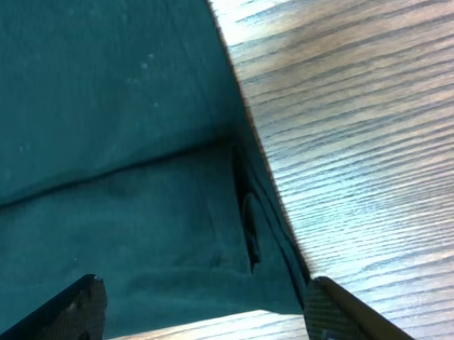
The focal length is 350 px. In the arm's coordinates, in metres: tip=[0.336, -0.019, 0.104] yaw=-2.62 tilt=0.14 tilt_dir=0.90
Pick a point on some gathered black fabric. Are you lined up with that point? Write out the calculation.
Gathered black fabric: at (62, 161)
Spot straight below the gripper: (233, 135)
Error right in the picture: about -0.107 m
Error up in the picture: about -0.024 m
Picture right, in the arm's axes = (cos(yaw), sin(yaw)) = (cos(-2.62), sin(-2.62)) = (-0.867, -0.498)
Picture up, in the arm's axes = (-sin(yaw), cos(yaw)) = (0.498, -0.867)
Move = error right * picture right + error up * picture up = -0.107 * (-0.867, -0.498) + (-0.024) * (0.498, -0.867) = (0.081, 0.074) m
Goal = tip + move = (0.336, -0.019) + (0.081, 0.074) = (0.417, 0.055) m
Length of the move = sqrt(0.081^2 + 0.074^2) = 0.110 m
Lined up (within 0.02 m)? 0.110 >= 0.02, so no
